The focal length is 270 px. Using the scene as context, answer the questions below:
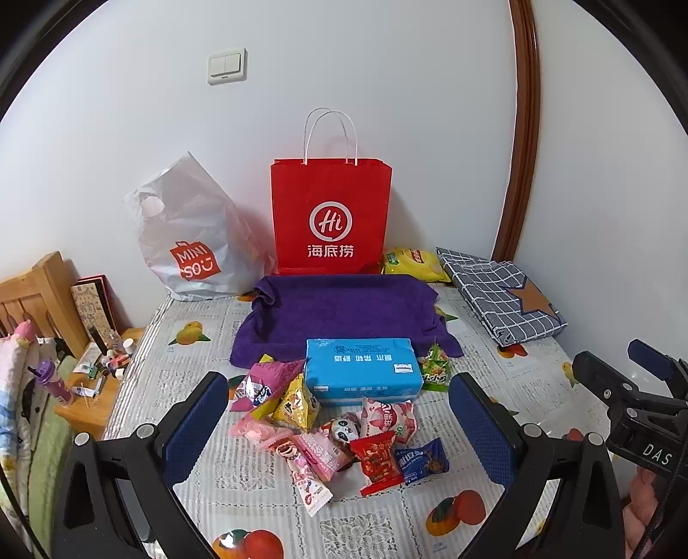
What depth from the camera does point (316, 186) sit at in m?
0.457

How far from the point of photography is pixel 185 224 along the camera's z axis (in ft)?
1.291

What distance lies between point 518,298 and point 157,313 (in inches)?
33.63

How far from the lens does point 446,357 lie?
355mm

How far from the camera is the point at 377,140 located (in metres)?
0.534

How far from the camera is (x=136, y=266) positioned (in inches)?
23.11

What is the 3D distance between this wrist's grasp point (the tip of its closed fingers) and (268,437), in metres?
0.207

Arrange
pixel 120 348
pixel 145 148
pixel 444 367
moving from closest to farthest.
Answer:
pixel 444 367 → pixel 145 148 → pixel 120 348

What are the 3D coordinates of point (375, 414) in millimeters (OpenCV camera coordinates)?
(45, 143, 304)

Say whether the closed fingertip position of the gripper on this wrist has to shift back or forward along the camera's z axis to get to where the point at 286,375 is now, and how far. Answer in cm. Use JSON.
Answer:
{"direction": "forward", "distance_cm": 19.0}

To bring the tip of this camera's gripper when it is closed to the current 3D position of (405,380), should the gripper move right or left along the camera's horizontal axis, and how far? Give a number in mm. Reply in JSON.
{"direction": "right", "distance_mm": 86}

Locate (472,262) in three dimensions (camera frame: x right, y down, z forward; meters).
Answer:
(0.379, -0.103, 0.679)

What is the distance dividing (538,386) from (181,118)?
3.002ft

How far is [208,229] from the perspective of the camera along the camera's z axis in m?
0.423

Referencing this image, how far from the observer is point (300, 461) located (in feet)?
0.825

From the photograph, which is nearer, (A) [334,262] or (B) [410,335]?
(B) [410,335]

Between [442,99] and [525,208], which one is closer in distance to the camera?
[442,99]

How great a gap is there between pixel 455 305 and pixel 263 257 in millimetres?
439

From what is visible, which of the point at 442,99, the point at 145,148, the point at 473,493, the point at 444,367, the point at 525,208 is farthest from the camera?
the point at 525,208

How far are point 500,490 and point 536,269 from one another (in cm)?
62.4

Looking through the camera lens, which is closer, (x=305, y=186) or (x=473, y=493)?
(x=473, y=493)

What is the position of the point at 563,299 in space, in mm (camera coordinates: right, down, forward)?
(589, 4, 509)

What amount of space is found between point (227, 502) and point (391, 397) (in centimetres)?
25.4

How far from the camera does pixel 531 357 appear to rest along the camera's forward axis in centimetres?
41.5

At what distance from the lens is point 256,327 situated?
42.6cm

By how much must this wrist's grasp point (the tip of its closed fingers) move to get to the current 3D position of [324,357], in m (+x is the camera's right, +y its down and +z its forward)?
(-0.019, 0.044, 0.214)

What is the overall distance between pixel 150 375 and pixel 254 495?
0.272 meters
